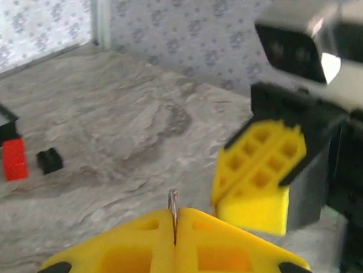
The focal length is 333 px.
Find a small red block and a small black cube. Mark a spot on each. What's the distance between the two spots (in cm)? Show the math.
Small red block: at (16, 159), depth ≈ 48.1 cm
Small black cube: at (49, 160), depth ≈ 50.0 cm
Gap across the image ≈ 4.2 cm
Depth gap = 50.0 - 48.1 = 1.9 cm
Distance = √(gap across the image² + depth gap²) = √(4.2² + 1.9²) = 4.6 cm
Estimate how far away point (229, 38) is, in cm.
81.6
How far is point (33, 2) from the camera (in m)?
0.786
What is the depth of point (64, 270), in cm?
6.2
